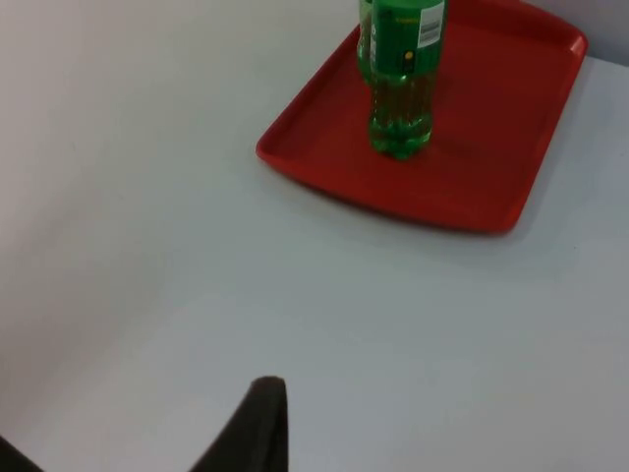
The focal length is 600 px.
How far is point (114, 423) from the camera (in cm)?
42.3
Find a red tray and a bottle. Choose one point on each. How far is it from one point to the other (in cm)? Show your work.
Red tray: at (512, 59), depth ≈ 68.4 cm
Bottle: at (407, 27), depth ≈ 48.0 cm
Difference across the image ≈ 15.6 cm
Depth difference = 68.4 - 48.0 = 20.4 cm
Straight-line distance = √(difference across the image² + depth difference²) = √(15.6² + 20.4²) = 25.7 cm
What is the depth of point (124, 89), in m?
0.689
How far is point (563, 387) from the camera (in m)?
0.424
